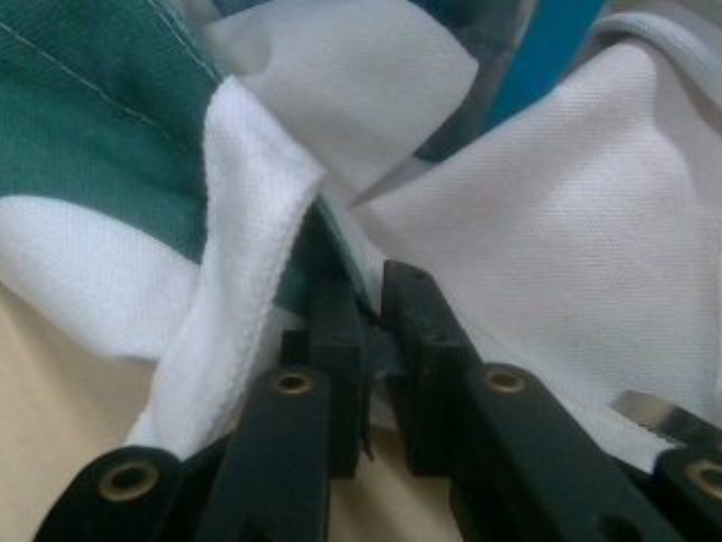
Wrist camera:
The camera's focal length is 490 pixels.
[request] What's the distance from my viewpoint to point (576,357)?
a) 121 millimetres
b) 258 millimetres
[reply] a
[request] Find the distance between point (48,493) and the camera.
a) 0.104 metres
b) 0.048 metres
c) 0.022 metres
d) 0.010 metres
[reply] a
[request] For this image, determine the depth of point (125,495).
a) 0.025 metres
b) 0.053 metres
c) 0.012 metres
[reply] b
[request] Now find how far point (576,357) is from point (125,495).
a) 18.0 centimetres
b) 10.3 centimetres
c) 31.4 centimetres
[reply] b
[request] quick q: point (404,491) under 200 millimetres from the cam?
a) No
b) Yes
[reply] b
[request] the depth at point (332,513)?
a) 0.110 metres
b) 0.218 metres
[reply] a
